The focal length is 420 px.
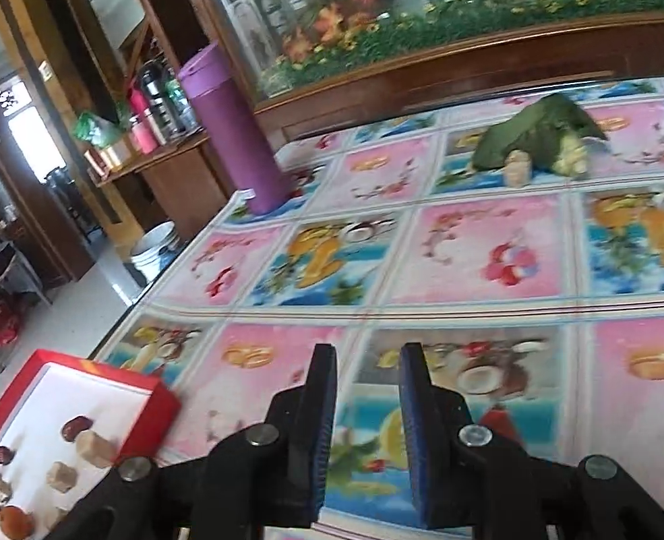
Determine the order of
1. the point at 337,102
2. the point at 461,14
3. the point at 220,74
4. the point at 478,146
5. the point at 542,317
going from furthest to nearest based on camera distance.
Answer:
the point at 337,102 → the point at 461,14 → the point at 220,74 → the point at 478,146 → the point at 542,317

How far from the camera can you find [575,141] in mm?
301

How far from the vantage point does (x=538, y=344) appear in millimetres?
213

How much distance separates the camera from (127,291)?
255.6 cm

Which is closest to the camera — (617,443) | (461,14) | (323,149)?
(617,443)

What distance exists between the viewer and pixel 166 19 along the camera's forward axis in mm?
1330

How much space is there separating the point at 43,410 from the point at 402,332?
15.06 inches

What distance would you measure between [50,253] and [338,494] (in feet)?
13.15

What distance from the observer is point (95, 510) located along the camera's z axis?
57 millimetres

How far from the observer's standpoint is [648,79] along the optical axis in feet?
1.15

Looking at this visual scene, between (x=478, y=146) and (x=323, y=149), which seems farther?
(x=323, y=149)

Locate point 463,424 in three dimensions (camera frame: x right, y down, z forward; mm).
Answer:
(28, 34, 83)

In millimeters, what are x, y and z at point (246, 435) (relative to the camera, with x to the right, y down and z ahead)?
(-18, 34, 79)

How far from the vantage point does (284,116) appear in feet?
4.65

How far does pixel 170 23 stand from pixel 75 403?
1.54m

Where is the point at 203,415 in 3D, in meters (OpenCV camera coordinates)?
(-0.096, 0.107, 0.283)

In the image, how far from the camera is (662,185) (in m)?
0.26

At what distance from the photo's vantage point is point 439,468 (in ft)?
0.23

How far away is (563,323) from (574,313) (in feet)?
0.03

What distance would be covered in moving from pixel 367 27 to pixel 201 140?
724 mm

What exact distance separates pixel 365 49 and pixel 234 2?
541mm

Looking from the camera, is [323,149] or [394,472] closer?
[394,472]

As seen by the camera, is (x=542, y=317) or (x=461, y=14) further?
(x=461, y=14)
